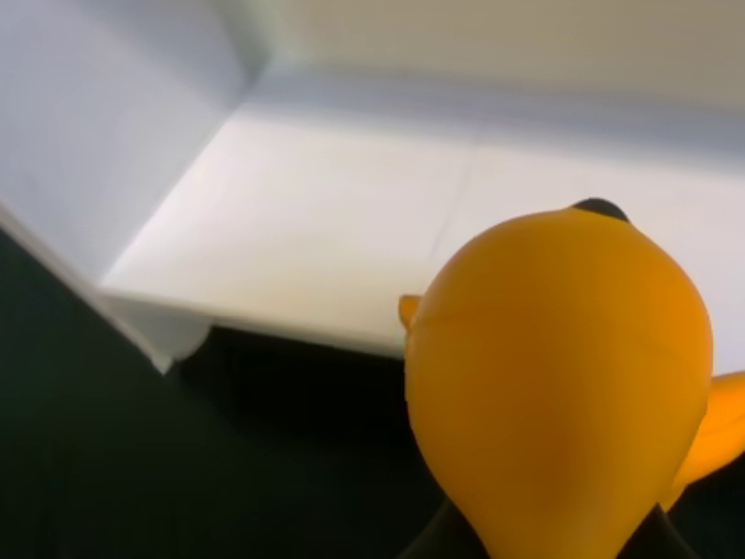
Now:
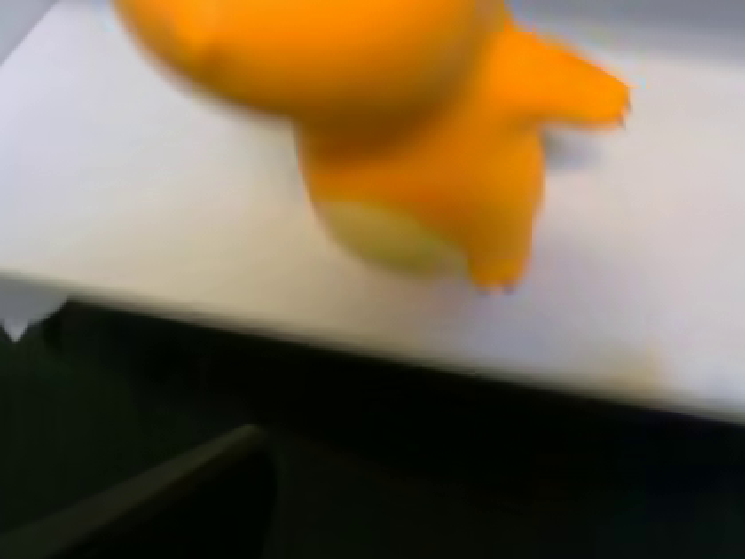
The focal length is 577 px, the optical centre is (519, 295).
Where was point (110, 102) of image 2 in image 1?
[280, 190]
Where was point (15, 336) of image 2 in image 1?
[162, 369]
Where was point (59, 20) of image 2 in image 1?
[231, 128]
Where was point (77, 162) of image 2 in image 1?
[261, 233]
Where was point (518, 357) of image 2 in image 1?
hidden
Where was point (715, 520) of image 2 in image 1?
[731, 513]
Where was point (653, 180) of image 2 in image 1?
[685, 256]
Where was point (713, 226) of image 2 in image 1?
[728, 288]
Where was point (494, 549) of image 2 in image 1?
hidden
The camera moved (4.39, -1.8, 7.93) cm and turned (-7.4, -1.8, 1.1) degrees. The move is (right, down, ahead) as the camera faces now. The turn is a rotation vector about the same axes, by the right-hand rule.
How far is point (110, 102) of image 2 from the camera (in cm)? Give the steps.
Match in image 1: (280, 190)
Lens distortion: small
Without the rotation = (280, 190) rotated by (7.4, 1.8, -1.1) degrees = (291, 117)
Disparity in x = 291 − 110 = 181 px
Pixels from centre = 291 − 519 = -228 px
Depth = (focal length × move right − pixels from centre × move ahead) ÷ disparity = (577 × 4.39 − (-228) × 7.93) ÷ 181 = (2533.03 − (-1808.04)) ÷ 181 = 4341.07 ÷ 181 = 24.0 cm
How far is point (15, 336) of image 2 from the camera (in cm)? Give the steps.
Match in image 1: (162, 369)
Lens distortion: small
Without the rotation = (162, 369) rotated by (7.4, 1.8, -1.1) degrees = (190, 300)
Disparity in x = 190 − 15 = 175 px
Pixels from centre = 190 − 519 = -329 px
Depth = (focal length × move right − pixels from centre × move ahead) ÷ disparity = (577 × 4.39 − (-329) × 7.93) ÷ 175 = (2533.03 − (-2608.97)) ÷ 175 = 5142 ÷ 175 = 29.4 cm
